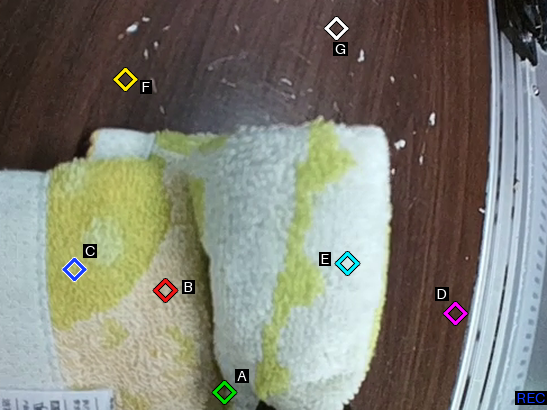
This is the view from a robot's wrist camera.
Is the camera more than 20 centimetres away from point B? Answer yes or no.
no
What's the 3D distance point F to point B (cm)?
5.7 centimetres
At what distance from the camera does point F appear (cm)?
9.3 centimetres
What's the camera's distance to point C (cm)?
7.0 centimetres
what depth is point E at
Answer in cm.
7.0 centimetres
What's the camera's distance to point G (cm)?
13.7 centimetres
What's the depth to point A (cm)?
8.4 centimetres
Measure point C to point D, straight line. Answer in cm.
18.0 centimetres
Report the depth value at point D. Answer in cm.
17.8 centimetres
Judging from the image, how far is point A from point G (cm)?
13.2 centimetres
